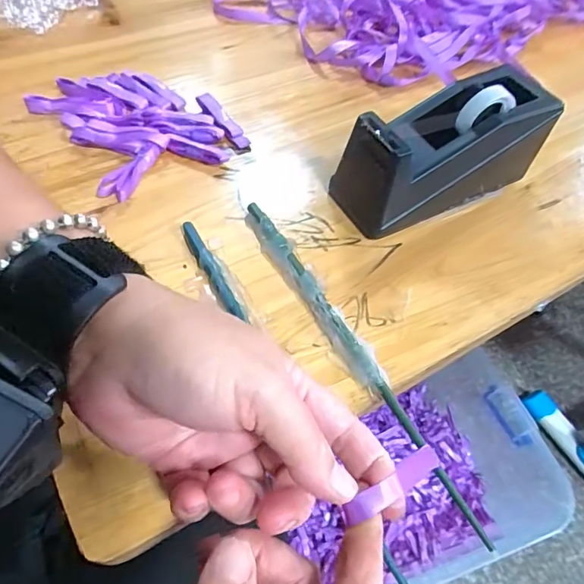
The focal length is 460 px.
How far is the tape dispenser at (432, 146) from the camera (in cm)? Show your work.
Edge pixels: (330, 196), (561, 100)
Real size ~ 17.5 cm
Apparent size = sqrt((561 - 330)**2 + (196 - 100)**2) = 250 px
Distance from the camera = focal length * real size / apparent size = 460 * 17.5 / 250 = 32.2 cm
